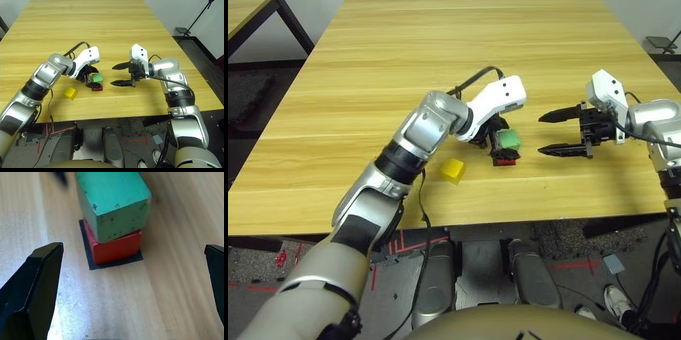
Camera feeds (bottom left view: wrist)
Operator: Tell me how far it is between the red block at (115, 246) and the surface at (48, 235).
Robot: 72mm
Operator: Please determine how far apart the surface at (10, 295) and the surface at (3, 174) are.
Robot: 230mm
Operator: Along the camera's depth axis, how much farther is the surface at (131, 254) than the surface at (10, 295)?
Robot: 146mm
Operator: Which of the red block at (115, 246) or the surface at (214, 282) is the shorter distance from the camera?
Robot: the surface at (214, 282)
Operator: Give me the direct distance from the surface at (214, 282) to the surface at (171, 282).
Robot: 105mm
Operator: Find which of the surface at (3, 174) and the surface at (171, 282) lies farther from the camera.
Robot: the surface at (3, 174)
